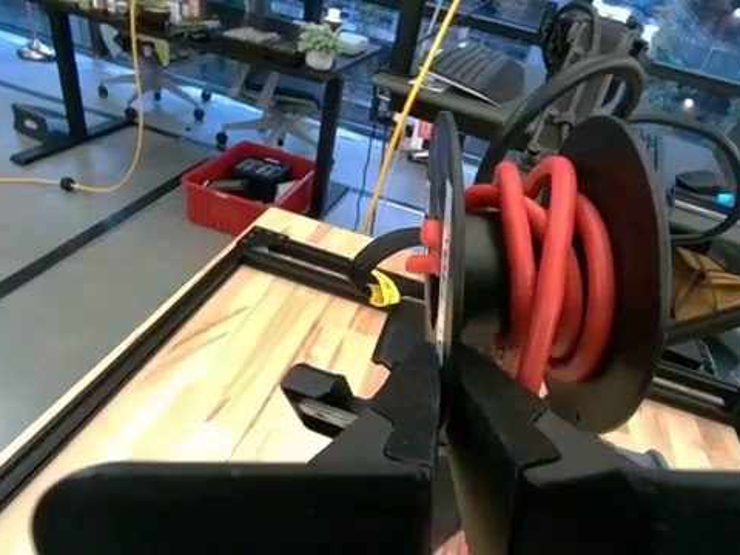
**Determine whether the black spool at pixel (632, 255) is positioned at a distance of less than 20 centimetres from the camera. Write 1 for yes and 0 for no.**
1

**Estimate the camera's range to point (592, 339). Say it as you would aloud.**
Eleven centimetres.

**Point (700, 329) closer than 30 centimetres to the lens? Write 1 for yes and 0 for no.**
0

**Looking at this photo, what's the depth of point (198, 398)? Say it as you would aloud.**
Fifty-four centimetres.

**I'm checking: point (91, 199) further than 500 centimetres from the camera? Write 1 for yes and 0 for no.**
0

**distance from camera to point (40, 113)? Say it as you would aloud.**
Two hundred seventy-one centimetres.

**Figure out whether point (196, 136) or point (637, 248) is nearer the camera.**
Point (637, 248).

